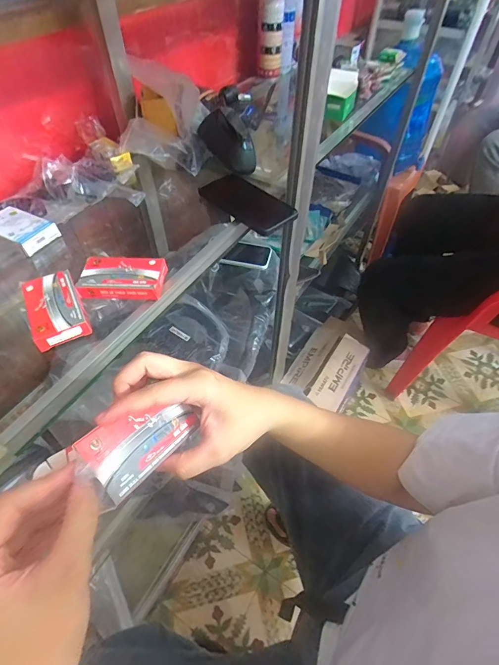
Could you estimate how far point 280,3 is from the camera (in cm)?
84.3

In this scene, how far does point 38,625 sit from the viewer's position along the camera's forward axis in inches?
7.51

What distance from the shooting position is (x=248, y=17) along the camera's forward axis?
850mm

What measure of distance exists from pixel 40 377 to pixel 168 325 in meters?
0.314

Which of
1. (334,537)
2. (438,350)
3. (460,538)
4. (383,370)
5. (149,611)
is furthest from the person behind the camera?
(383,370)

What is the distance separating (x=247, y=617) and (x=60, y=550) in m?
0.900

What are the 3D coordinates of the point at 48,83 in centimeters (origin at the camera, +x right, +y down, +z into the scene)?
(-37.2, -46.1, 64.4)

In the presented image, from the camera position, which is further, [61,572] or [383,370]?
[383,370]

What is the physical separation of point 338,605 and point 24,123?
96.7 centimetres

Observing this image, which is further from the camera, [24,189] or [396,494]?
[24,189]

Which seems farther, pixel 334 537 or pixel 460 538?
pixel 334 537

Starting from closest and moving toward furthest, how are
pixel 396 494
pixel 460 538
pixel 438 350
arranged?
pixel 460 538 < pixel 396 494 < pixel 438 350

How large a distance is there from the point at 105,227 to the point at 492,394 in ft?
4.383

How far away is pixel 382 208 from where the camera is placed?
1.431m

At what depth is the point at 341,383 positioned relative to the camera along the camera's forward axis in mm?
1057

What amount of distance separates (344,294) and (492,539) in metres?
1.229

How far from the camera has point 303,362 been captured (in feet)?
3.614

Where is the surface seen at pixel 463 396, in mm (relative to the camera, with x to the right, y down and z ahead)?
(754, 226, 1228)

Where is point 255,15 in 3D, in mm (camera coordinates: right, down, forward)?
(15, -761, 836)

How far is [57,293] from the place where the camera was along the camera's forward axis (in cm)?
41.4

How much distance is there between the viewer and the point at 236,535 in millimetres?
993

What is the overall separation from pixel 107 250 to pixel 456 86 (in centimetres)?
164.5

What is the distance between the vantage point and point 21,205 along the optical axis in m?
0.527
